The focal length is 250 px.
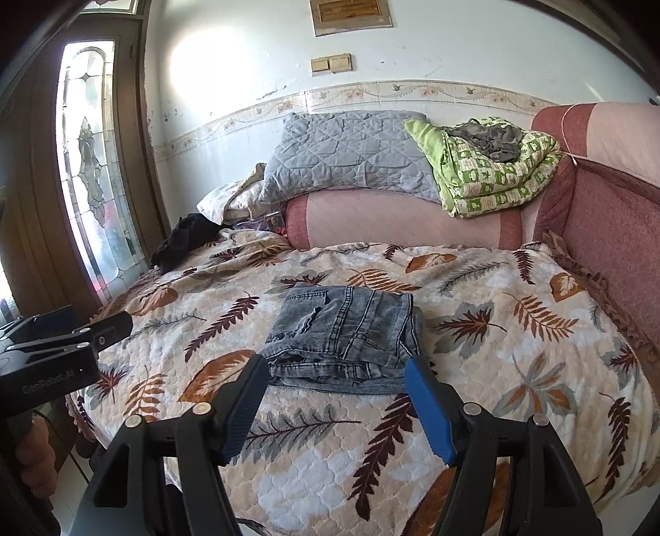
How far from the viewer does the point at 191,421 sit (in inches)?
2.54

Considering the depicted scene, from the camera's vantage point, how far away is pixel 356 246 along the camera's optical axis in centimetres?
75.2

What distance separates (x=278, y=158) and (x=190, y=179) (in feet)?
2.326

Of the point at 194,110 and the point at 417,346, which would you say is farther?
the point at 194,110

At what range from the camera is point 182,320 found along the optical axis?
48.9 centimetres

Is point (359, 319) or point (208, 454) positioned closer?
point (208, 454)

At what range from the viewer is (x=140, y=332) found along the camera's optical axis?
461mm

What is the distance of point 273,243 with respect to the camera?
2.666 ft

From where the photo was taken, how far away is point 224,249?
821 mm

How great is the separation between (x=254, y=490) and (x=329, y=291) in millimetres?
333

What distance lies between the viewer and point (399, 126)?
2.244ft

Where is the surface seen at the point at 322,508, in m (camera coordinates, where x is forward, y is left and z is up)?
(0.189, 0.012, -0.223)

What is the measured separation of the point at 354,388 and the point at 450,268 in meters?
0.407

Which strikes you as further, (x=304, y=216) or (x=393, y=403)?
(x=304, y=216)

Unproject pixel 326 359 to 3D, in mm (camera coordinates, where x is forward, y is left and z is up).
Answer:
(311, 9, -85)

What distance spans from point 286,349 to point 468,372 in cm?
25.4

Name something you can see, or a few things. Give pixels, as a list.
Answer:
- pants (347,334)

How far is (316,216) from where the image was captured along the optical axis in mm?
784
